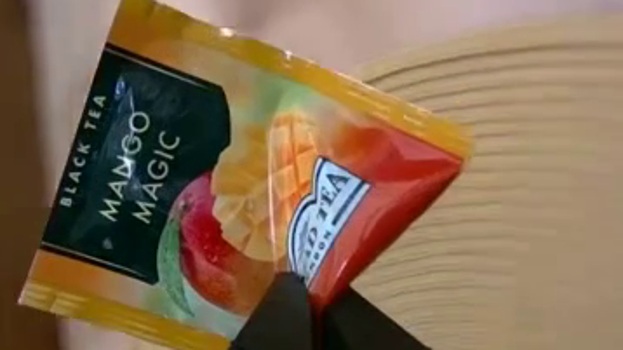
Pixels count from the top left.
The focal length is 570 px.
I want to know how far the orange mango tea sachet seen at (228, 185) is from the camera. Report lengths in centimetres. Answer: Approx. 11.9 centimetres
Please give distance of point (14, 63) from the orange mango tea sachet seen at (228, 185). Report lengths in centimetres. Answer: Approx. 24.0 centimetres
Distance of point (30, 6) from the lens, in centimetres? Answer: Approx. 31.4 centimetres
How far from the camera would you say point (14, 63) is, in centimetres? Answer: Approx. 29.9 centimetres
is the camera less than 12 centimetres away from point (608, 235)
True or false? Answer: False
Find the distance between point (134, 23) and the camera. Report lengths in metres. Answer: Approx. 0.119 metres
